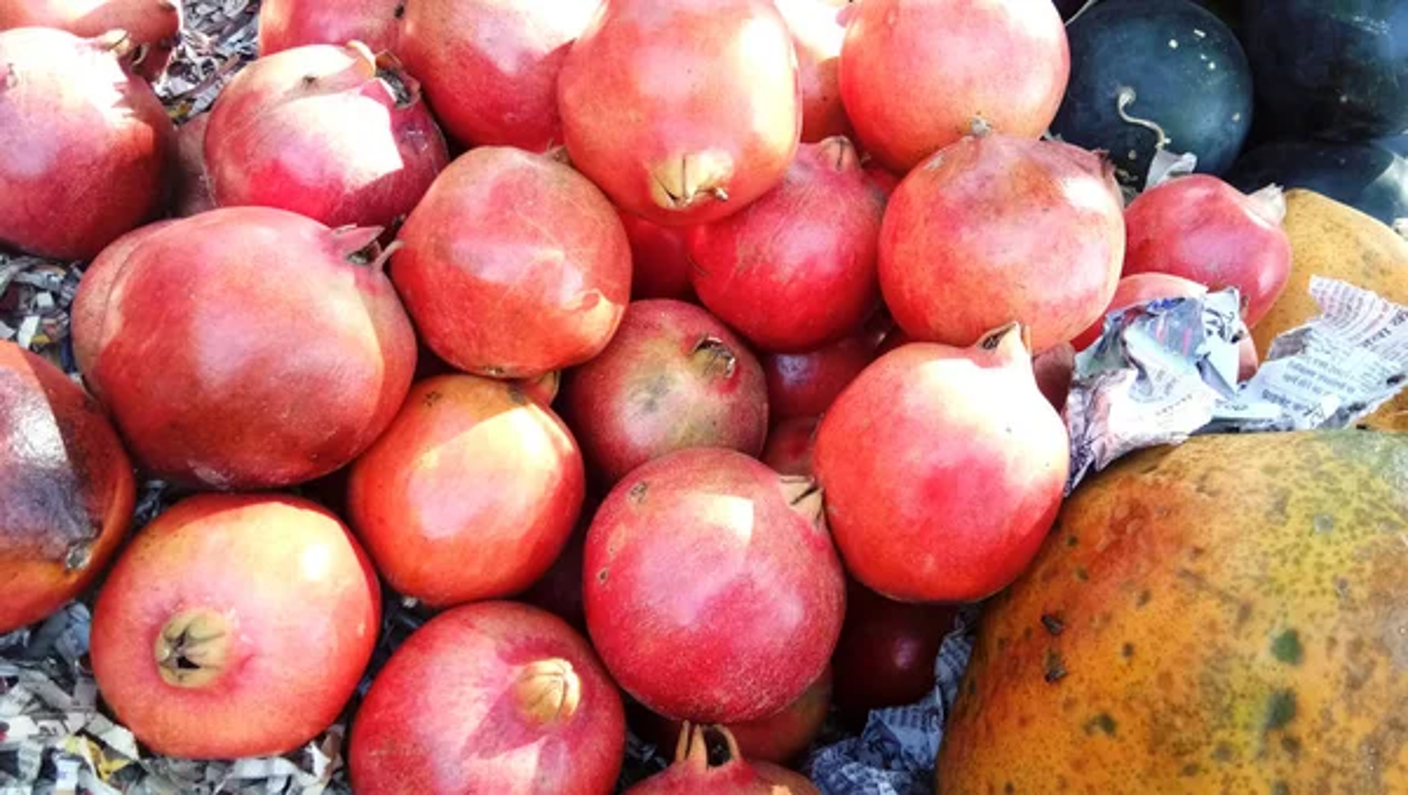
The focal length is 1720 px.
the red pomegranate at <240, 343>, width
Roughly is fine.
Around 11 centimeters, I'd say.
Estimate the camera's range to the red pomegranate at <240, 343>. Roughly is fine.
It's roughly 55 centimeters from the lens.
